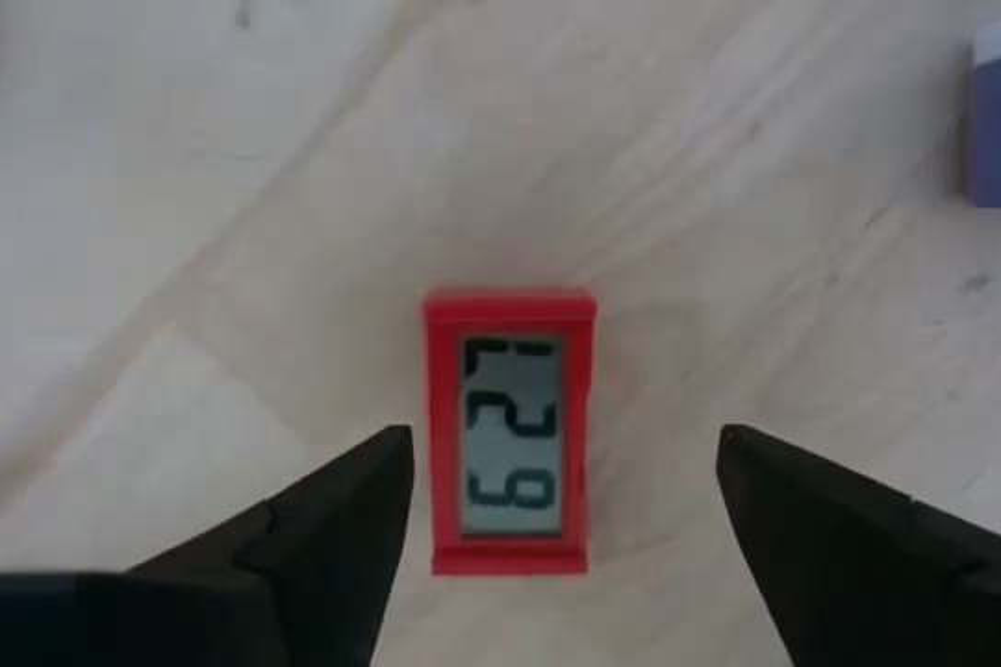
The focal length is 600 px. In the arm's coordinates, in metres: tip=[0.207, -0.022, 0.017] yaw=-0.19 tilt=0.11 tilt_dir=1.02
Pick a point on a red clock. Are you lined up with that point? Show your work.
Red clock: pixel (506, 430)
Where the gripper would land: (554, 418)
Error right in the picture ~ -0.010 m
Error up in the picture ~ -0.003 m
Picture right, in the arm's axes = (cos(yaw), sin(yaw)) = (cos(-0.19), sin(-0.19)) = (0.982, -0.189)
Picture up, in the arm's axes = (-sin(yaw), cos(yaw)) = (0.189, 0.982)
Move = error right * picture right + error up * picture up = -0.010 * (0.982, -0.189) + (-0.003) * (0.189, 0.982) = (-0.010, -0.001) m
Target = tip + move = (0.207, -0.022) + (-0.010, -0.001) = (0.197, -0.023) m
Length of the move = sqrt((-0.010)**2 + (-0.001)**2) = 0.010 m
Lined up (within 0.02 m)? 0.010 < 0.02, so yes
